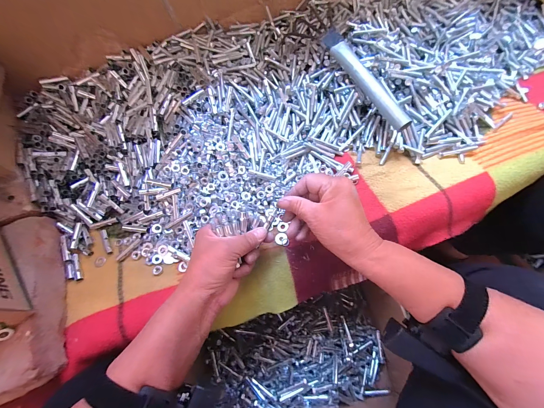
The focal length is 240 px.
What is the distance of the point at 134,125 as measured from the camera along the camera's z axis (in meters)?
0.433

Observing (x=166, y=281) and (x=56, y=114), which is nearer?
(x=166, y=281)

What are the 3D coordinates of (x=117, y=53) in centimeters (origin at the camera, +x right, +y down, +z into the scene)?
(-29.0, -28.1, 44.7)

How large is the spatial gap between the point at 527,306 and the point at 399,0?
55.7 cm

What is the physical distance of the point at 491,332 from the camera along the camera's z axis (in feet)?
0.701

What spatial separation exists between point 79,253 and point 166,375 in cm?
27.5

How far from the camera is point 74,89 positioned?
43.4 centimetres

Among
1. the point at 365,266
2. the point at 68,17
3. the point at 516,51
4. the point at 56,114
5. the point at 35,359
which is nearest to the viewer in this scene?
the point at 365,266

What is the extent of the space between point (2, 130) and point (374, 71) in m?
0.610

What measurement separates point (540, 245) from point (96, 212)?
2.608ft

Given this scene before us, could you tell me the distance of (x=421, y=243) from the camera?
1.221 ft

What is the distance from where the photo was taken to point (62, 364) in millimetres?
305

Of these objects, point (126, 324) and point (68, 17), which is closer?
point (126, 324)

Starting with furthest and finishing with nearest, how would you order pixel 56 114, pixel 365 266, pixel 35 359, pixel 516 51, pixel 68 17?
pixel 516 51 > pixel 56 114 > pixel 68 17 > pixel 35 359 > pixel 365 266

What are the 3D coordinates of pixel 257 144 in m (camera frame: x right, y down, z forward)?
(-0.024, -0.102, 0.408)

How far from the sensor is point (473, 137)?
16.28 inches

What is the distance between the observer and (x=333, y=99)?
1.395ft

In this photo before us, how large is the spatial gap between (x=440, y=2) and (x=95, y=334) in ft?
2.723

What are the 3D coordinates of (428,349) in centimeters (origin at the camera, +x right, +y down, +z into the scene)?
(16.1, 15.0, 24.6)

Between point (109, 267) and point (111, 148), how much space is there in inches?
7.91

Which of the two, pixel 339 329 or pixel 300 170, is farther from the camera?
pixel 339 329

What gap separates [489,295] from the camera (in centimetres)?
23.2

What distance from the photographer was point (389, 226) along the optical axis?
35.0 cm
